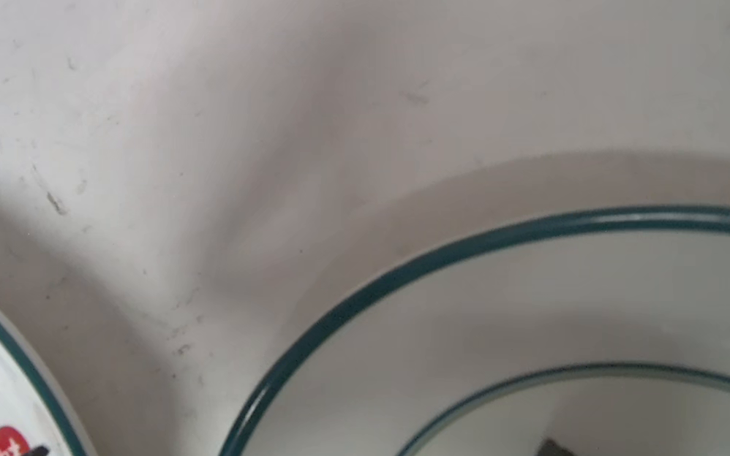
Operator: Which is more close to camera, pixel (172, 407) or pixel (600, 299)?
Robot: The closer one is pixel (600, 299).
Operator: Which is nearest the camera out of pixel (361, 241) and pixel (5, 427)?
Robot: Pixel (361, 241) is in front.
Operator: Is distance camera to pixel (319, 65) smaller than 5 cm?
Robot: No.
